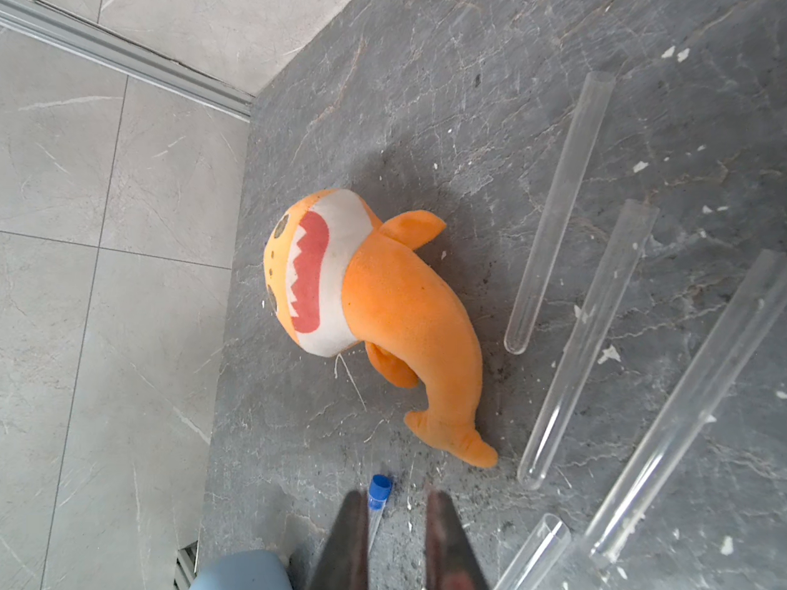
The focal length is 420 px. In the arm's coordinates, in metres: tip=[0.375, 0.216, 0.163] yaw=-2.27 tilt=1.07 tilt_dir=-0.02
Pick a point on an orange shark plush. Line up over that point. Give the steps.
Orange shark plush: at (353, 287)
Spot straight below the gripper: (656, 461)
Error right in the picture ~ -0.139 m
Error up in the picture ~ 0.089 m
Picture right, in the arm's axes = (cos(yaw), sin(yaw)) = (cos(-2.27), sin(-2.27)) = (-0.644, -0.765)
Picture up, in the arm's axes = (-sin(yaw), cos(yaw)) = (0.765, -0.644)
Move = error right * picture right + error up * picture up = -0.139 * (-0.644, -0.765) + 0.089 * (0.765, -0.644) = (0.158, 0.049) m
Goal = tip + move = (0.375, 0.216) + (0.158, 0.049) = (0.533, 0.265) m
Distance to move = sqrt(0.158**2 + 0.049**2) = 0.165 m
Lined up to begin with (within 0.02 m)? 0.165 >= 0.02, so no
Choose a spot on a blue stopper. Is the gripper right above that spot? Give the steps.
Blue stopper: at (382, 484)
Spot straight below the gripper: (656, 461)
Error right in the picture ~ -0.195 m
Error up in the picture ~ -0.032 m
Picture right, in the arm's axes = (cos(yaw), sin(yaw)) = (cos(-2.27), sin(-2.27)) = (-0.644, -0.765)
Picture up, in the arm's axes = (-sin(yaw), cos(yaw)) = (0.765, -0.644)
Move = error right * picture right + error up * picture up = -0.195 * (-0.644, -0.765) + (-0.032) * (0.765, -0.644) = (0.101, 0.170) m
Goal = tip + move = (0.375, 0.216) + (0.101, 0.170) = (0.476, 0.386) m
Distance to move = sqrt(0.101**2 + 0.170**2) = 0.198 m
Lined up (within 0.02 m)? 0.198 >= 0.02, so no
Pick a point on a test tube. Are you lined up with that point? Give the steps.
Test tube: at (598, 81)
Spot straight below the gripper: (656, 461)
Error right in the picture ~ 0.003 m
Error up in the picture ~ 0.181 m
Picture right, in the arm's axes = (cos(yaw), sin(yaw)) = (cos(-2.27), sin(-2.27)) = (-0.644, -0.765)
Picture up, in the arm's axes = (-sin(yaw), cos(yaw)) = (0.765, -0.644)
Move = error right * picture right + error up * picture up = 0.003 * (-0.644, -0.765) + 0.181 * (0.765, -0.644) = (0.137, -0.119) m
Goal = tip + move = (0.375, 0.216) + (0.137, -0.119) = (0.512, 0.097) m
Distance to move = sqrt(0.137**2 + (-0.119)**2) = 0.181 m
Lined up (within 0.02 m)? 0.181 >= 0.02, so no
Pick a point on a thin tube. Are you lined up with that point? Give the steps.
Thin tube: at (773, 279)
Spot straight below the gripper: (656, 461)
Error right in the picture ~ 0.055 m
Error up in the picture ~ 0.066 m
Picture right, in the arm's axes = (cos(yaw), sin(yaw)) = (cos(-2.27), sin(-2.27)) = (-0.644, -0.765)
Picture up, in the arm's axes = (-sin(yaw), cos(yaw)) = (0.765, -0.644)
Move = error right * picture right + error up * picture up = 0.055 * (-0.644, -0.765) + 0.066 * (0.765, -0.644) = (0.015, -0.085) m
Goal = tip + move = (0.375, 0.216) + (0.015, -0.085) = (0.390, 0.131) m
Distance to move = sqrt(0.015**2 + (-0.085)**2) = 0.086 m
Lined up (within 0.02 m)? 0.086 >= 0.02, so no
